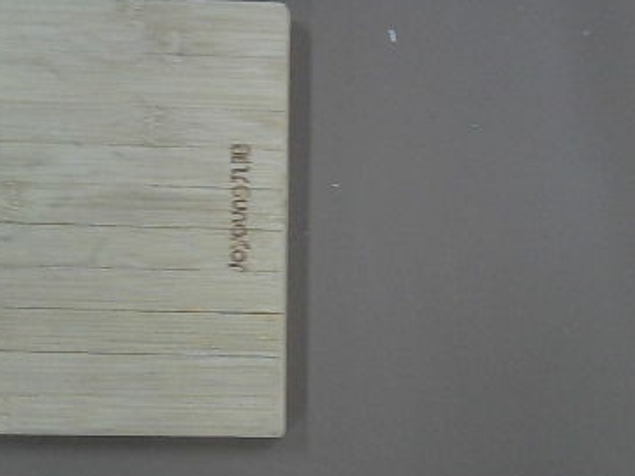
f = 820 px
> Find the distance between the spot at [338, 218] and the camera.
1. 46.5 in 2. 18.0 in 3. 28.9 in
2
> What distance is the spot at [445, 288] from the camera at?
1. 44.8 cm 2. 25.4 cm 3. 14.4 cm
1
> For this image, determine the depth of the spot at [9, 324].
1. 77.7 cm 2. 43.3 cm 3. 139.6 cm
2
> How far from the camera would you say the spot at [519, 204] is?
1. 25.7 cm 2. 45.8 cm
2
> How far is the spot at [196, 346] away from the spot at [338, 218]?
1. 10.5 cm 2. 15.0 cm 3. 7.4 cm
1
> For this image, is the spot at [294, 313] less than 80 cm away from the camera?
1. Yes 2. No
1
